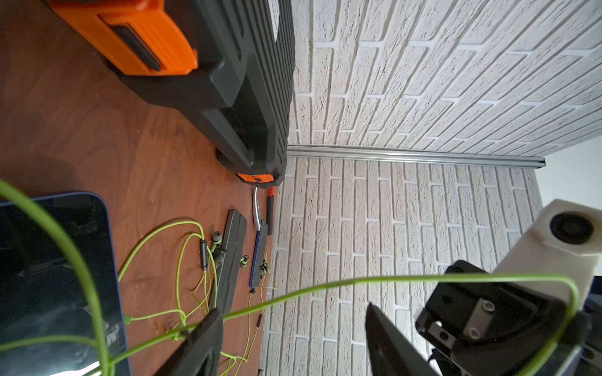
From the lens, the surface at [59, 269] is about 10 cm away.
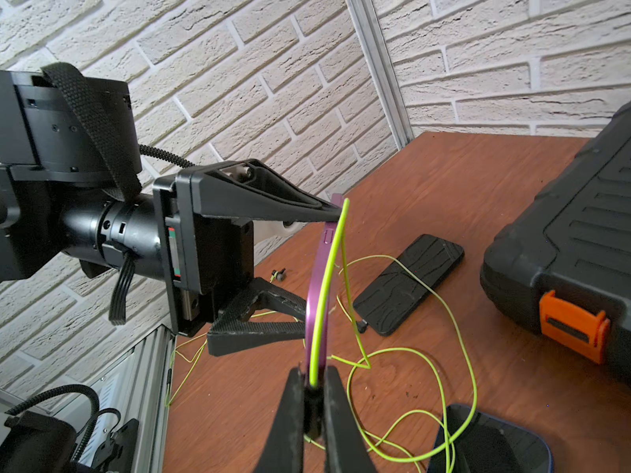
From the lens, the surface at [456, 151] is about 50 cm away.
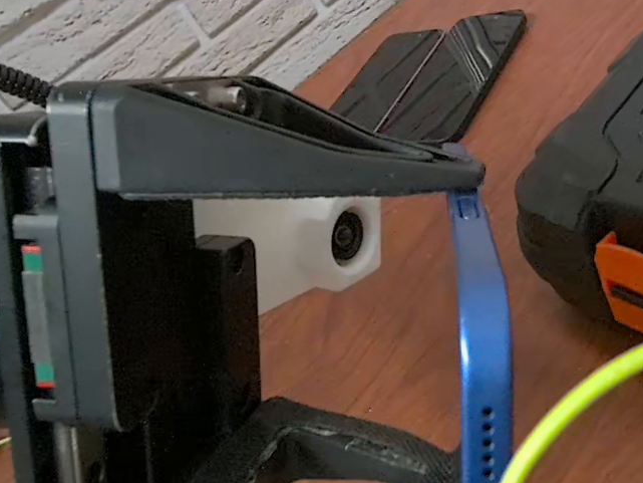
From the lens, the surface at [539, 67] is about 47 cm away.
